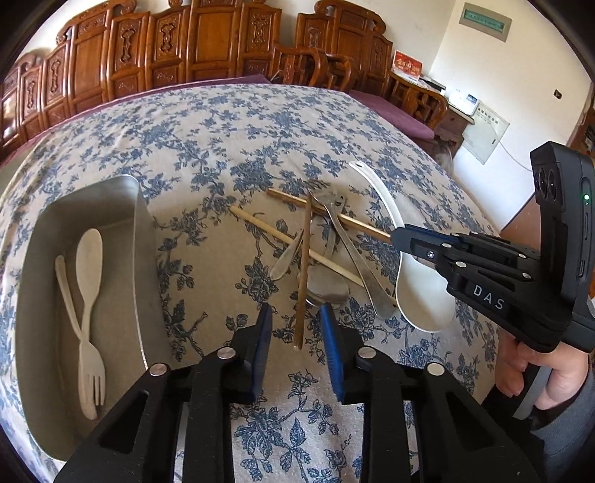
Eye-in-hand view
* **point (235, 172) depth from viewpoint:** 0.245 m.
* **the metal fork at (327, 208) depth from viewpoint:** 0.221 m.
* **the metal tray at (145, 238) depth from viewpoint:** 0.141 m.
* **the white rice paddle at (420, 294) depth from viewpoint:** 0.168 m.
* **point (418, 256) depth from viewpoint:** 0.153 m.
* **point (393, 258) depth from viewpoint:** 0.218 m.
